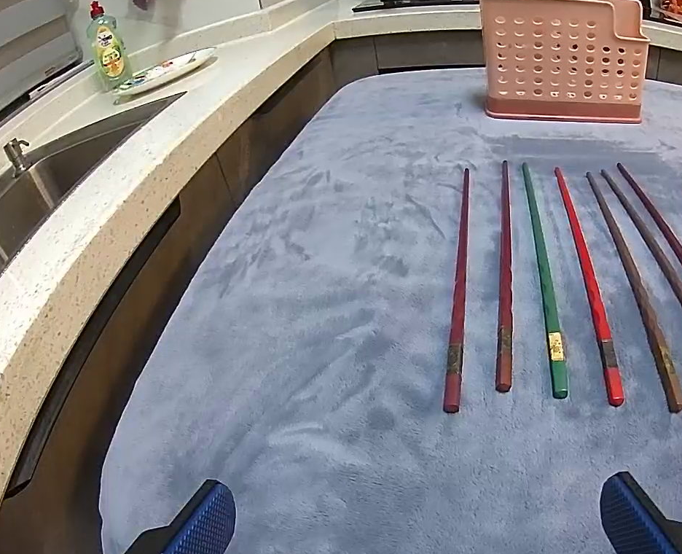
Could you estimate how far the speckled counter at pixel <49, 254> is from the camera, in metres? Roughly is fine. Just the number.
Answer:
0.30
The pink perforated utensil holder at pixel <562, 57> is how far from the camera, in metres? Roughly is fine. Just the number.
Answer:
0.39
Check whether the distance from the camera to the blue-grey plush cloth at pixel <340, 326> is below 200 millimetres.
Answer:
no
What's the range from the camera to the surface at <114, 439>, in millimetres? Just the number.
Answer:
250
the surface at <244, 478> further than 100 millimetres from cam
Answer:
yes
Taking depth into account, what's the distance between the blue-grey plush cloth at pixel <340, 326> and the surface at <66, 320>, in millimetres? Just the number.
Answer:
192
